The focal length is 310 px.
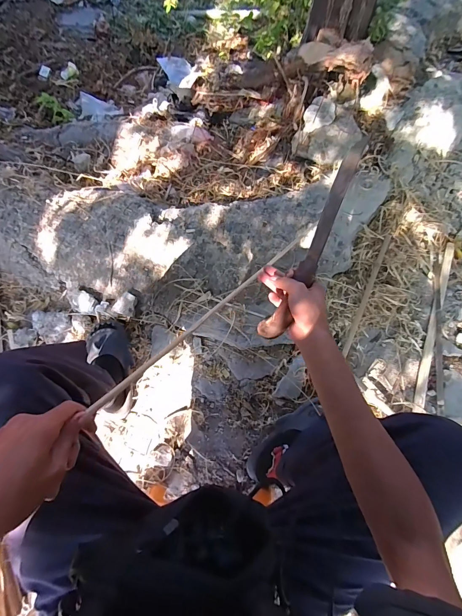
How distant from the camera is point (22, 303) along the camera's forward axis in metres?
1.073

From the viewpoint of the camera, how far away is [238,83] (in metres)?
1.335

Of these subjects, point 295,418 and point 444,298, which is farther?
point 444,298

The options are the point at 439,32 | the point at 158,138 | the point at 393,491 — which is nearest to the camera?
the point at 393,491

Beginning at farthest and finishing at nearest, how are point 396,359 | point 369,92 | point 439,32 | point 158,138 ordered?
point 439,32, point 158,138, point 369,92, point 396,359

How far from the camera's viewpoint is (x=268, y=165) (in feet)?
4.031

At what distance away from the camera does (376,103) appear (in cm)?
111.6

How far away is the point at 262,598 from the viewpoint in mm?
302

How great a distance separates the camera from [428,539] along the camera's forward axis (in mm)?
328

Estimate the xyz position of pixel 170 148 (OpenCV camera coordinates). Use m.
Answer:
(-0.262, -0.692, 1.342)

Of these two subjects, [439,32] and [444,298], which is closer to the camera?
[444,298]

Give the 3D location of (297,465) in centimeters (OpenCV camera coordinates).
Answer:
(13.6, 32.2, 63.3)

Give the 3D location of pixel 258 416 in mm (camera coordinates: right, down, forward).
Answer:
(79, 313, 895)

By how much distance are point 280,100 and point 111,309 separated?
1.151 metres

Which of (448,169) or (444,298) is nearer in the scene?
(444,298)

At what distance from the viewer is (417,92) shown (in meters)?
1.130

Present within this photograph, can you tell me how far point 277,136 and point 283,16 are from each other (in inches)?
42.69

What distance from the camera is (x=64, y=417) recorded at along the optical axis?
12.65 inches

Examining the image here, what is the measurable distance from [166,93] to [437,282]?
5.070ft

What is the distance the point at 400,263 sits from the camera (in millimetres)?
1008

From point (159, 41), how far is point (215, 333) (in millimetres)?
2290

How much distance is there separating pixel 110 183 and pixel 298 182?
28.94 inches

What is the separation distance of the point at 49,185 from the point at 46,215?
153mm
